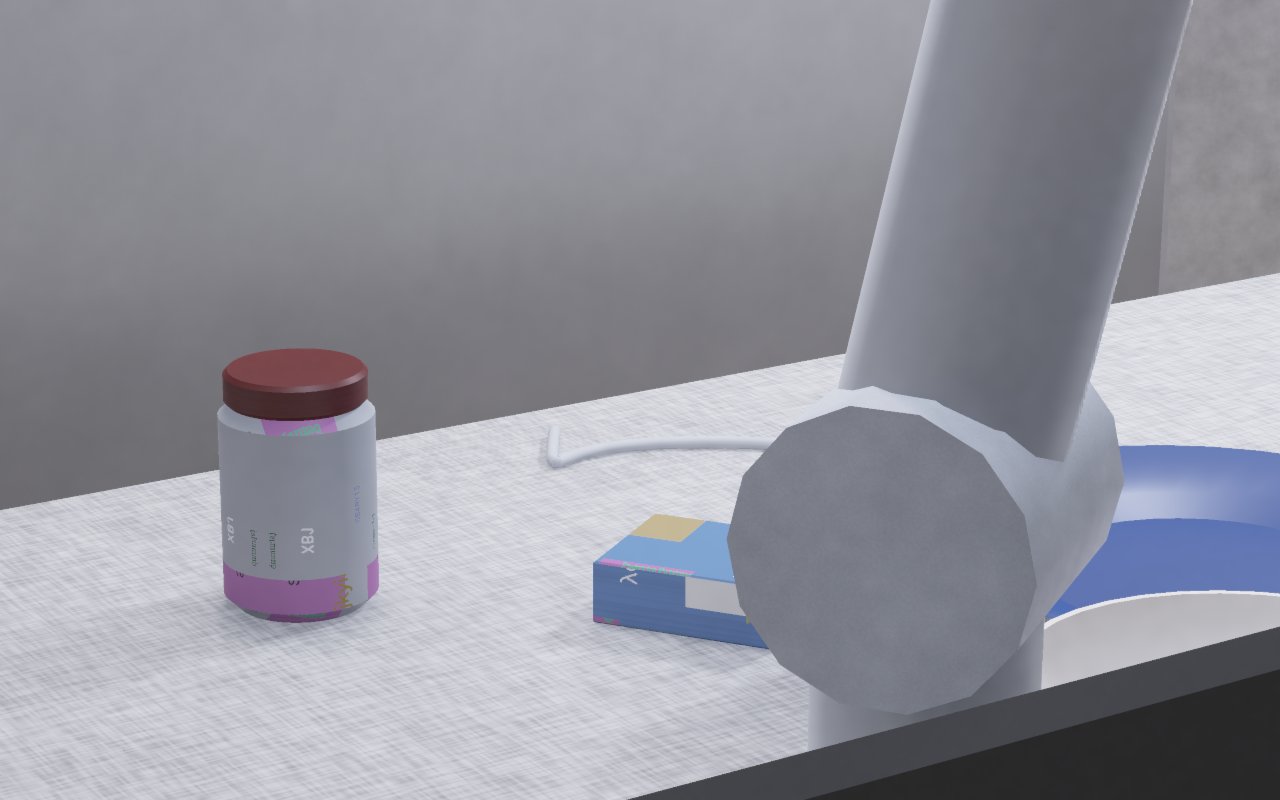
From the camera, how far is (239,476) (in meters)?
1.328

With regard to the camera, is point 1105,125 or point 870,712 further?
point 870,712

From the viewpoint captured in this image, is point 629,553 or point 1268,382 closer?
point 629,553

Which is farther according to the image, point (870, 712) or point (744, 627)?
point (744, 627)

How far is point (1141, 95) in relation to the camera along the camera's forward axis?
93.1 cm

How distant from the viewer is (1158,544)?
4.697 feet

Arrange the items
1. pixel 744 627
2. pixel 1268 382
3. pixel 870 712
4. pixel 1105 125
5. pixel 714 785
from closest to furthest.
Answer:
pixel 714 785 → pixel 1105 125 → pixel 870 712 → pixel 744 627 → pixel 1268 382

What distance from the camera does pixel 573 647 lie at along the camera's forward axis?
1.319 meters

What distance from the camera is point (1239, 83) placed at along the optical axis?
4583 millimetres

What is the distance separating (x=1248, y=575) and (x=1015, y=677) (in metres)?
0.424

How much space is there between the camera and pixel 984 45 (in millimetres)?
924

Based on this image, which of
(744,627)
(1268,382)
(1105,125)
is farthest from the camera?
(1268,382)

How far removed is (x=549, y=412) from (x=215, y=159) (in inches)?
9.48

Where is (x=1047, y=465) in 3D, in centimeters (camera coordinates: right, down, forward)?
(12.6, 2.0, 97.3)

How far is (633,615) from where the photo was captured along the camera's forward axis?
1337mm

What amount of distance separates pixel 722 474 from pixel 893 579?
1.892 ft

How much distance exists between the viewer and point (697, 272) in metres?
1.905

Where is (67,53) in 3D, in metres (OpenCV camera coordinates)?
(-0.299, -0.181, 1.646)

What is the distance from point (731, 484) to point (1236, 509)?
0.240 meters

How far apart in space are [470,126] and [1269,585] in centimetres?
60.3

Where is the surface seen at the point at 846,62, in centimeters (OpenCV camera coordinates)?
(12.6, -20.7, 192.7)

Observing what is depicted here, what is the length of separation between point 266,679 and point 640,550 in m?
0.174

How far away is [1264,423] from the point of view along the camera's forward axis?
5.317 feet
